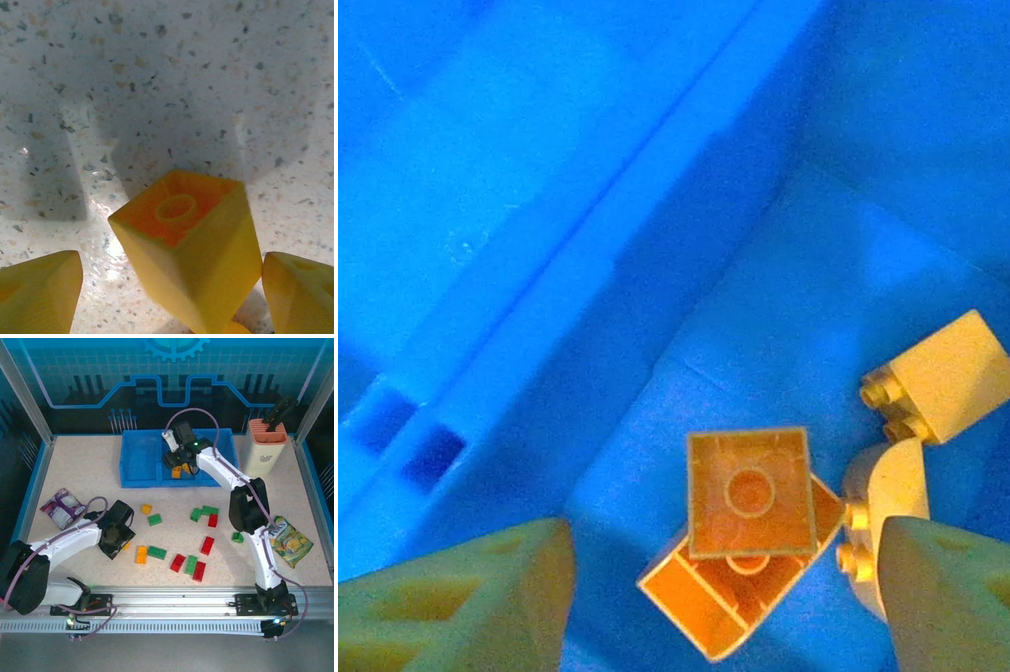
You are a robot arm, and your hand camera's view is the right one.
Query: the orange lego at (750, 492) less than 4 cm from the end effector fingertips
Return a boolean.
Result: false
